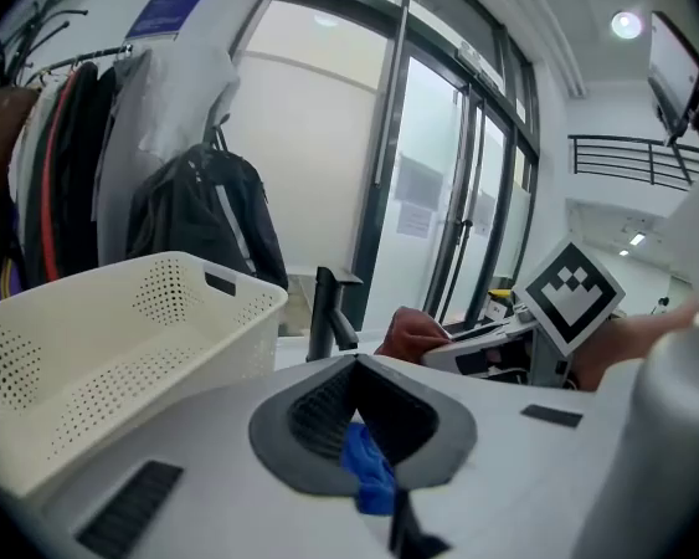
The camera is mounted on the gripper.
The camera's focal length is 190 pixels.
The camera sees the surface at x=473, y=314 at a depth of 1.981 metres.
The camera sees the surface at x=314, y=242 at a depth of 1.074 metres.
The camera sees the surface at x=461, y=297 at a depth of 1.816 metres.
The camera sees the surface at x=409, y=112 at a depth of 0.949 metres.
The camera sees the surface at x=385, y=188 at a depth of 1.061 metres.
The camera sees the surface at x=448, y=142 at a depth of 1.135 metres.
